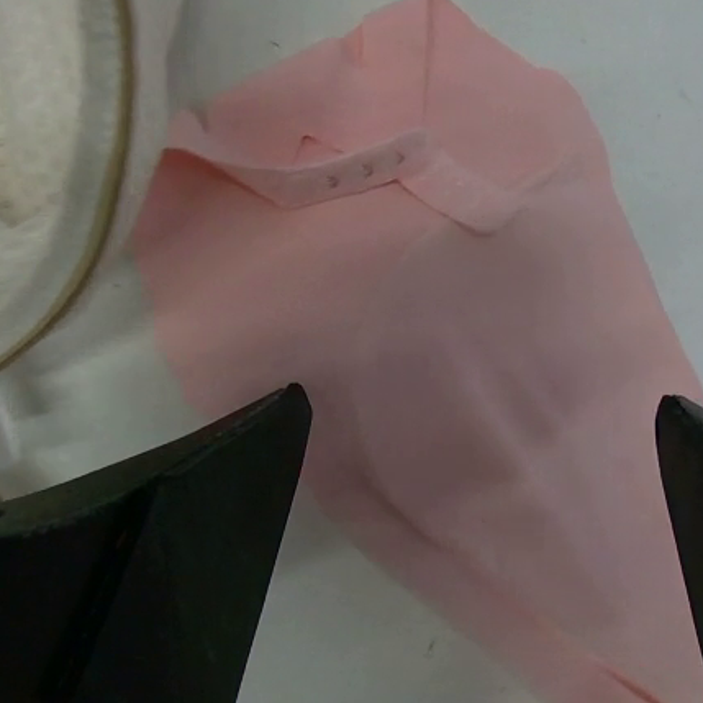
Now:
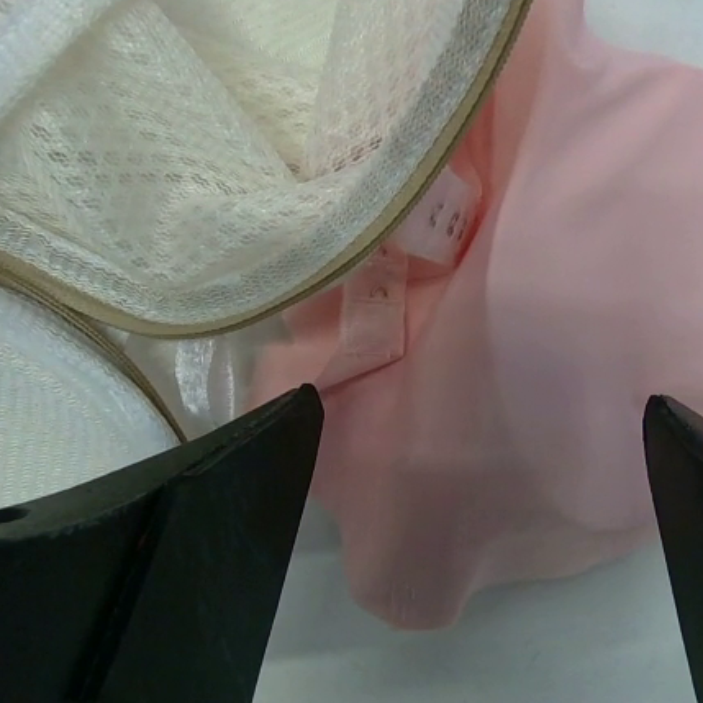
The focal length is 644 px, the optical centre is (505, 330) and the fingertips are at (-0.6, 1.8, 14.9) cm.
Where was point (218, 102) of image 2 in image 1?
out of view
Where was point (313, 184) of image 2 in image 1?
[20, 229]
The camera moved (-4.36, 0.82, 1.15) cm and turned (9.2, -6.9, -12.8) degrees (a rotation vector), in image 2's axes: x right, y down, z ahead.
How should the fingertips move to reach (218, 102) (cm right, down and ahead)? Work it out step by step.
Match in image 1: out of view, so can't triangulate
Estimated depth ≈ 13.2 cm
Right of the camera = (x − centre x) × depth ÷ focal length = (218 − 505) × 13.2 ÷ 644 = -5.9 cm
Down from the camera = (y − centre y) × depth ÷ focal length = (102 − 330) × 13.2 ÷ 644 = -4.7 cm
Offset = (right, down, depth) − fingertips = (-5.9, -4.7, 13.2) − (-0.6, 1.8, 14.9) = (-5.3, -6.5, -1.7) cm
Between the fingers? no
